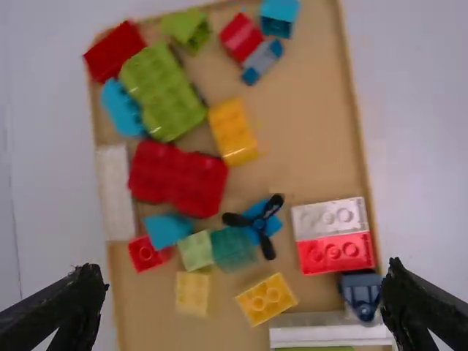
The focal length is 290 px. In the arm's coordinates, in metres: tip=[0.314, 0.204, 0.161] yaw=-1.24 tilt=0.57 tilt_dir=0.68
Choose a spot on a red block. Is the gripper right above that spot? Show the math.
Red block: pixel (166, 175)
Going straight down, the gripper lands at: (281, 229)
Gap right in the picture ≈ -0.108 m
Gap up in the picture ≈ 0.052 m
Picture right, in the arm's axes = (cos(yaw), sin(yaw)) = (cos(-1.24), sin(-1.24)) = (0.325, -0.946)
Picture up, in the arm's axes = (-sin(yaw), cos(yaw)) = (0.946, 0.325)
Move = gap right × picture right + gap up × picture up = -0.108 × (0.325, -0.946) + 0.052 × (0.946, 0.325) = (0.014, 0.119) m
Target = tip + move = (0.314, 0.204) + (0.014, 0.119) = (0.328, 0.323) m
Distance to move = √(0.014² + 0.119²) = 0.120 m
Lined up (within 0.02 m)? 0.120 ≥ 0.02, so no
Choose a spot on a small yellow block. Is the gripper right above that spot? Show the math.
Small yellow block: pixel (270, 297)
Going straight down, the gripper lands at: (281, 229)
Gap right in the picture ≈ -0.011 m
Gap up in the picture ≈ -0.062 m
Picture right, in the arm's axes = (cos(yaw), sin(yaw)) = (cos(-1.24), sin(-1.24)) = (0.325, -0.946)
Picture up, in the arm's axes = (-sin(yaw), cos(yaw)) = (0.946, 0.325)
Move = gap right × picture right + gap up × picture up = -0.011 × (0.325, -0.946) + (-0.062) × (0.946, 0.325) = (-0.062, -0.010) m
Target = tip + move = (0.314, 0.204) + (-0.062, -0.010) = (0.252, 0.194) m
Distance to move = √((-0.062)² + (-0.010)²) = 0.063 m
Lined up (within 0.02 m)? 0.063 ≥ 0.02, so no
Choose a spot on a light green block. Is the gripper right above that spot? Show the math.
Light green block: pixel (195, 248)
Going straight down, the gripper lands at: (281, 229)
Gap right in the picture ≈ -0.081 m
Gap up in the picture ≈ -0.019 m
Picture right, in the arm's axes = (cos(yaw), sin(yaw)) = (cos(-1.24), sin(-1.24)) = (0.325, -0.946)
Picture up, in the arm's axes = (-sin(yaw), cos(yaw)) = (0.946, 0.325)
Move = gap right × picture right + gap up × picture up = -0.081 × (0.325, -0.946) + (-0.019) × (0.946, 0.325) = (-0.044, 0.070) m
Target = tip + move = (0.314, 0.204) + (-0.044, 0.070) = (0.270, 0.274) m
Distance to move = √((-0.044)² + 0.070²) = 0.083 m
Lined up (within 0.02 m)? 0.083 ≥ 0.02, so no
